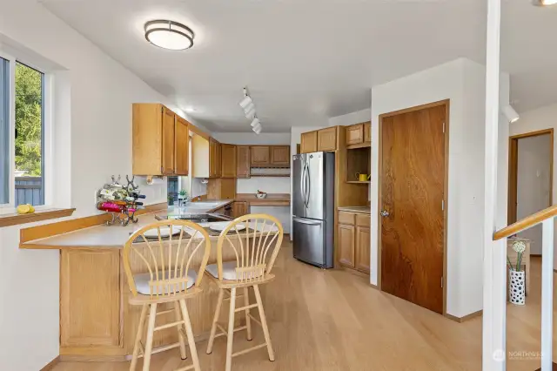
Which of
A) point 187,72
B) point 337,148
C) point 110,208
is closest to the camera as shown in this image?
point 110,208

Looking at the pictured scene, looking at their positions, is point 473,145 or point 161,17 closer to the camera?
point 161,17

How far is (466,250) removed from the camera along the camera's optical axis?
2.99 metres

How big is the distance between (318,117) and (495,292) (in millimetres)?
4531

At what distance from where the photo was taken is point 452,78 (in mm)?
2984

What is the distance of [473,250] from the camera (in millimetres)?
3023

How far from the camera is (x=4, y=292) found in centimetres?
179

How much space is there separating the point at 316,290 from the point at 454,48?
283 cm

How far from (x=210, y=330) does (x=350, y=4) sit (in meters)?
2.62

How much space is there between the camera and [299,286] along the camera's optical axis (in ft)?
12.6

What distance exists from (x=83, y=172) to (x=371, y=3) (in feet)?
8.05

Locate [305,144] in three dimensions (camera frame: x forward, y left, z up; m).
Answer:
(5.24, -0.46, 0.69)

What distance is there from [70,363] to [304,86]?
11.1 ft

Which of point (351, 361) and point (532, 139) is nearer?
point (351, 361)

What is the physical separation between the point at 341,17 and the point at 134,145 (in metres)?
2.38

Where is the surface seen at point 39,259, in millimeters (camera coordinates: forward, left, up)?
(2027, 1540, -480)

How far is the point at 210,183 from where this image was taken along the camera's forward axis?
269 inches

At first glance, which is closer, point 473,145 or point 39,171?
point 39,171

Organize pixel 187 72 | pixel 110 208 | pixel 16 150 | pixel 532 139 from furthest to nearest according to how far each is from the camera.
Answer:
pixel 532 139 → pixel 187 72 → pixel 110 208 → pixel 16 150

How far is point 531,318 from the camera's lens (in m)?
2.99

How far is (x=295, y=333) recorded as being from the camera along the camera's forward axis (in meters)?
2.64

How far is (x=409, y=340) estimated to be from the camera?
2.53 meters

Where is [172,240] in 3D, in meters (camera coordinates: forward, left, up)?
(2.18, 0.73, -0.38)
